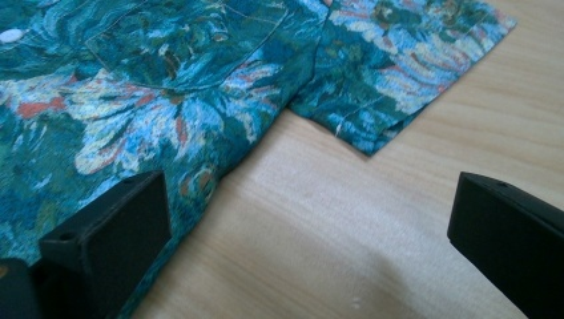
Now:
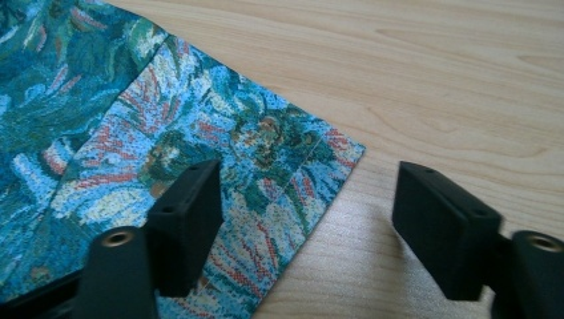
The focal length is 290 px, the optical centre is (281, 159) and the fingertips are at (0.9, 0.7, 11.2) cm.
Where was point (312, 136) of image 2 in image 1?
[482, 11]
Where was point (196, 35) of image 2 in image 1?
out of view
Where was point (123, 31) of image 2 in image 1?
out of view
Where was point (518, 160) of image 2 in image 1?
out of view
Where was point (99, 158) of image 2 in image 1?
[348, 3]
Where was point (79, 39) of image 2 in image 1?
out of view
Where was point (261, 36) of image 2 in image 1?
out of view
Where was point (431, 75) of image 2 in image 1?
out of view
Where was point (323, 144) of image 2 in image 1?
[490, 16]
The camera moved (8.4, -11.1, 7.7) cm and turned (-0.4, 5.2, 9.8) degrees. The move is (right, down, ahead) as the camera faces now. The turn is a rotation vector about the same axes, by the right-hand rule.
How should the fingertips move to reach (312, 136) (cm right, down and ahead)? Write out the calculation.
Match in image 1: (482, 11)
Lens distortion: small
With the camera's turn undone = (482, 11) rotated by (0.4, -5.2, -9.8) degrees = (420, -12)
Shift in y = -12 - 136 = -148 px
Pixels from centre = -12 - 159 = -171 px
Depth = (focal length * move down - pixels from centre * move ahead) / shift = (290 * (-11.1) - (-171) * 7.7) / (-148) = (-3219 - (-1316.7)) / (-148) = -1902.3 / (-148) = 12.9 cm
Right of the camera = (x - centre x) * depth / focal length = (312 - 281) * 12.9 / 290 = 1.4 cm
Down from the camera = (y - centre y) * depth / focal length = (136 - 159) * 12.9 / 290 = -1.0 cm
From the fingertips = (right, down, depth) - fingertips = (1.4, -1.0, 12.9) - (0.9, 0.7, 11.2) = (0.5, -1.7, 1.7) cm
Between the fingers? no
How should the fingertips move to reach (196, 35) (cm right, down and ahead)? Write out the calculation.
Match in image 1: out of view, so can't triangulate
Depth by eye: about 17.3 cm
Right of the camera = (x - centre x) * depth / focal length = (196 - 281) * 17.3 / 290 = -5.1 cm
Down from the camera = (y - centre y) * depth / focal length = (35 - 159) * 17.3 / 290 = -7.4 cm
From the fingertips = (right, down, depth) - fingertips = (-5.1, -7.4, 17.3) - (0.9, 0.7, 11.2) = (-6.0, -8.1, 6.1) cm
Between the fingers? no
